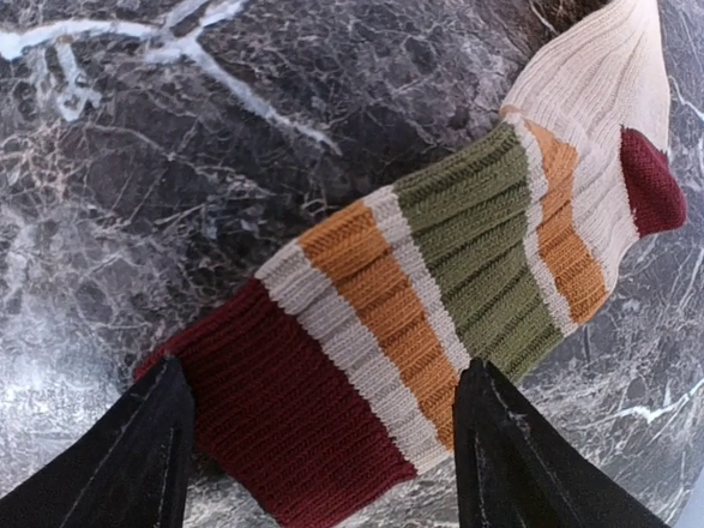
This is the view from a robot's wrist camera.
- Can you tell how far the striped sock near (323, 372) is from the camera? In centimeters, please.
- 9.7 cm
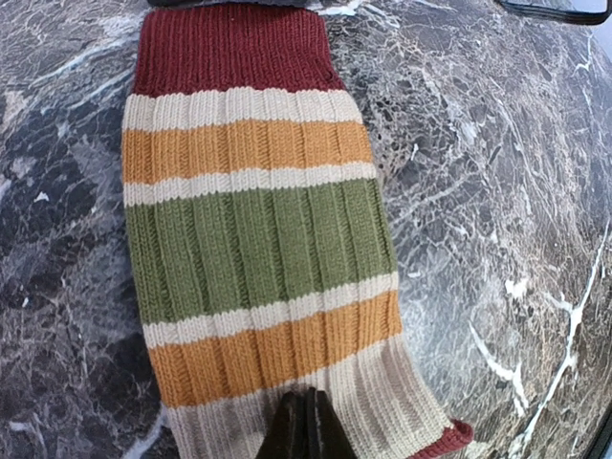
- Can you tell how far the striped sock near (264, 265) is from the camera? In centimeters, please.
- 9.6 cm
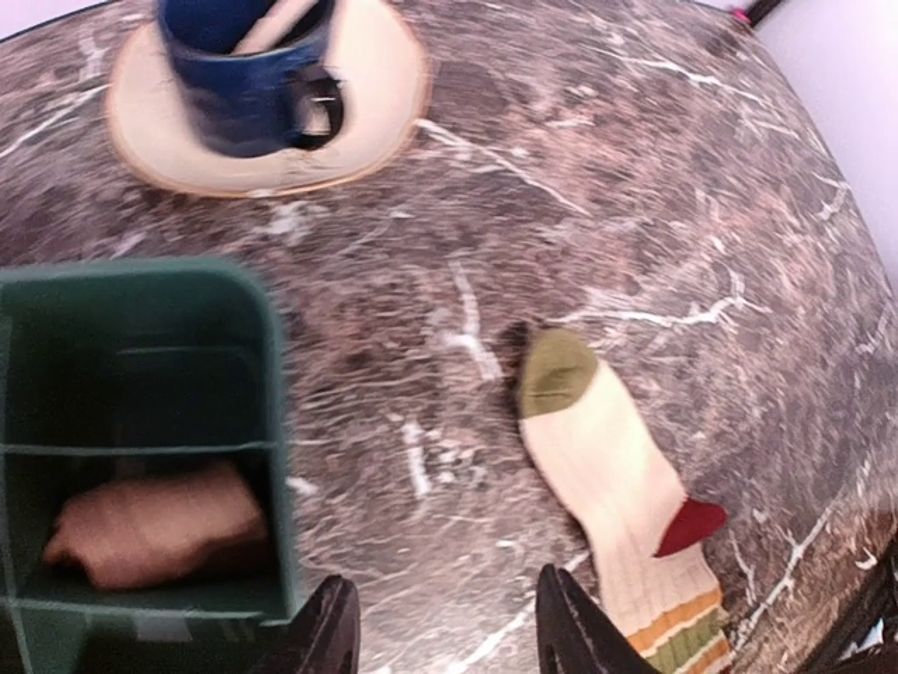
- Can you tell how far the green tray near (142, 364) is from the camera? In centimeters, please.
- 20.8 cm
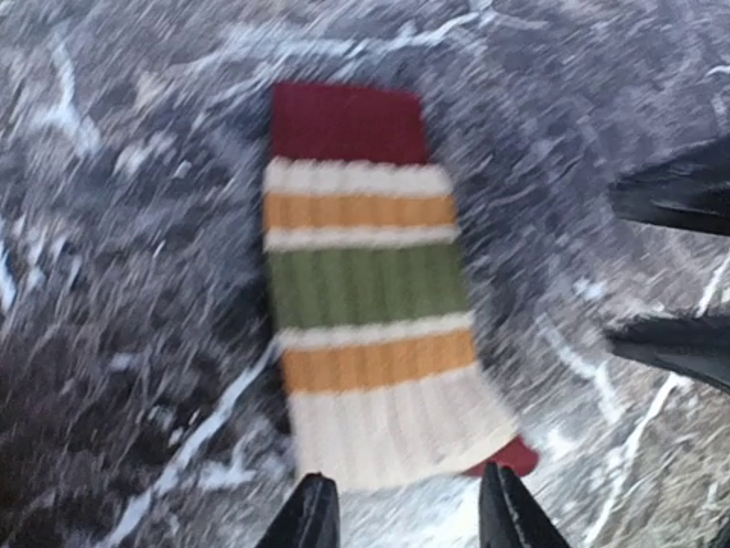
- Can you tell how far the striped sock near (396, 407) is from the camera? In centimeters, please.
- 18.6 cm
